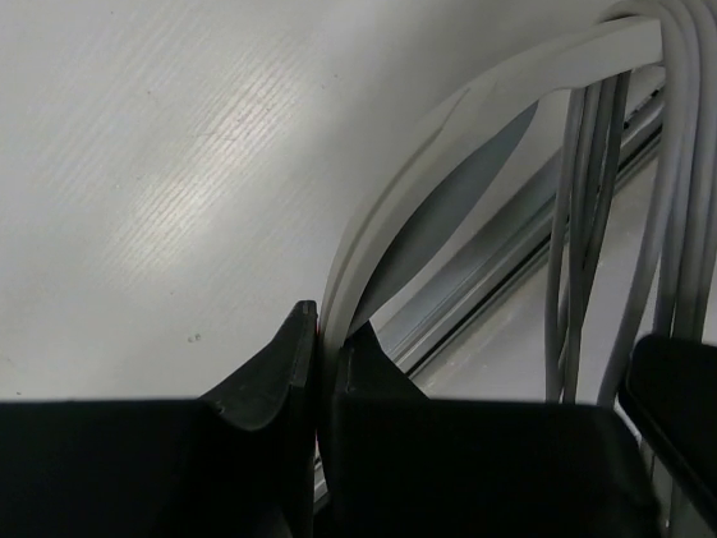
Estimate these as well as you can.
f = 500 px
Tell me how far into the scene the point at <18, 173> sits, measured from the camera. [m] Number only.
0.266
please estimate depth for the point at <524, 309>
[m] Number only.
0.309
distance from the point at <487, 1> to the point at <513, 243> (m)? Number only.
0.133
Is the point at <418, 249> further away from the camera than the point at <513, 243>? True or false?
False
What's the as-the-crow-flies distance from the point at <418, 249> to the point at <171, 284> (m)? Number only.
0.218
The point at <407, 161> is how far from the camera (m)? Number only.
0.106
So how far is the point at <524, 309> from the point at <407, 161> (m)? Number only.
0.227
